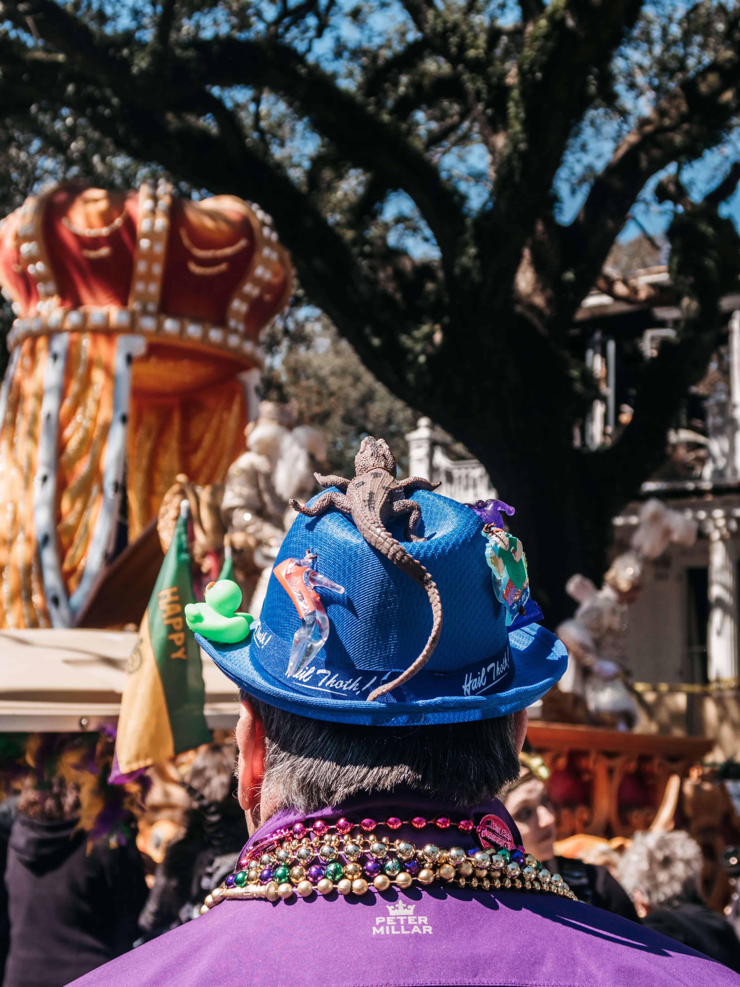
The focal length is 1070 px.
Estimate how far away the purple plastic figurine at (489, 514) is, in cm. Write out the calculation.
Opposite edges: (463, 503), (503, 521)
Real size ≈ 6.5 cm
Apparent size = √((503 − 463)² + (521 − 503)²) = 44 px
Distance from the camera = focal length × real size ÷ apparent size = 1070 × 6.5 ÷ 44 = 158.1 cm
